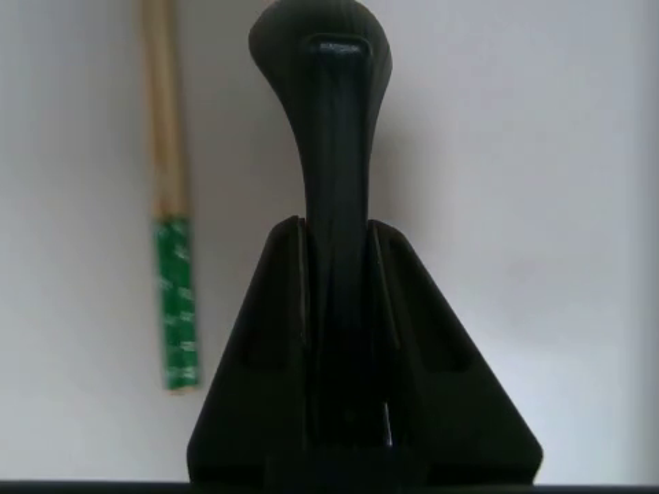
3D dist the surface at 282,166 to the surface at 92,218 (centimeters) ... 8.9
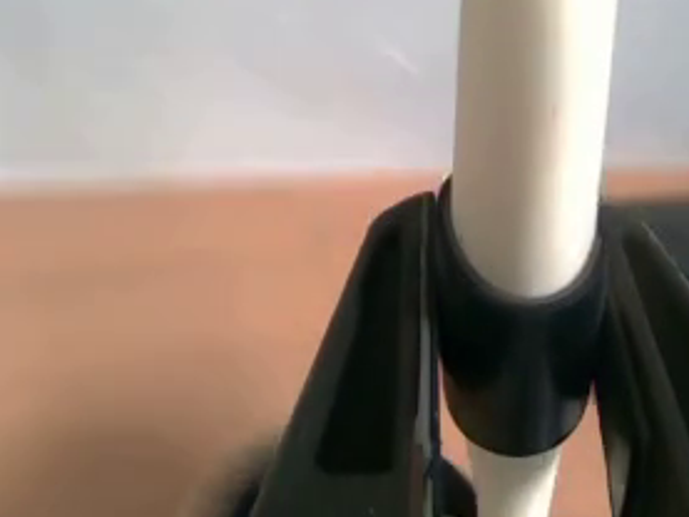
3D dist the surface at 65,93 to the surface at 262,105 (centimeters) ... 17.4
